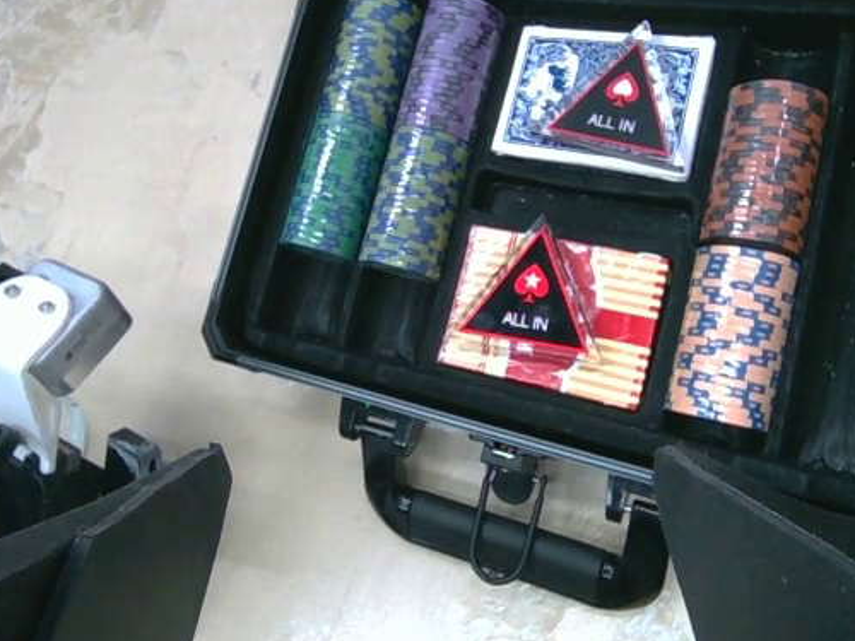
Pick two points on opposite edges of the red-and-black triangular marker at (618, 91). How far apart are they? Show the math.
Real size ≈ 4.4 cm
Edge pixels: (608, 143), (628, 50)
Size in pixels = √((628 − 608)² + (143 − 50)²) = 95 px
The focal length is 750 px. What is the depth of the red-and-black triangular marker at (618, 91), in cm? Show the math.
Distance from the camera = focal length × real size ÷ size in pixels = 750 × 4.4 ÷ 95 = 34.7 cm
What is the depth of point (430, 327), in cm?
34.6
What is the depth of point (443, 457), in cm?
35.6
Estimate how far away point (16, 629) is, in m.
0.073
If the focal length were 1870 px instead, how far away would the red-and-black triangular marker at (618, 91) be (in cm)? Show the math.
Distance from the camera = focal length × real size ÷ size in pixels = 1870 × 4.4 ÷ 95 = 86.6 cm
